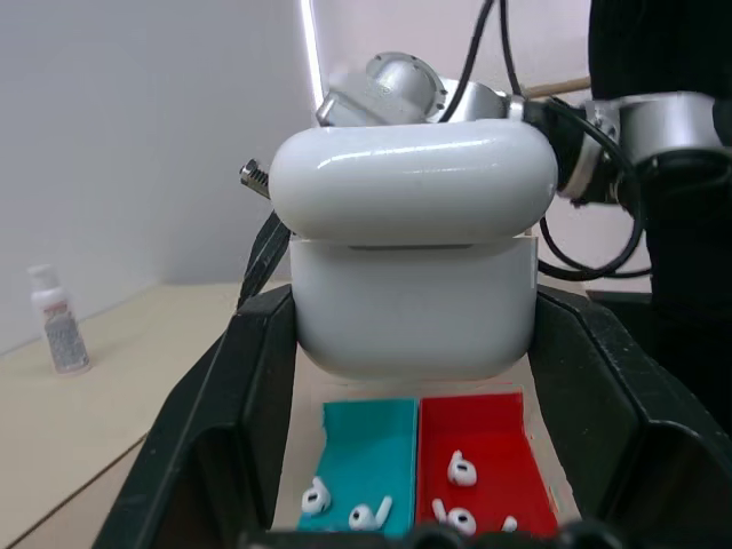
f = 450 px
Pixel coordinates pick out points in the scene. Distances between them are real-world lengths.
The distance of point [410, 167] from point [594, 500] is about two inches.
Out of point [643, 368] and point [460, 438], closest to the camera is point [643, 368].
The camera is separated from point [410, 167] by three inches.
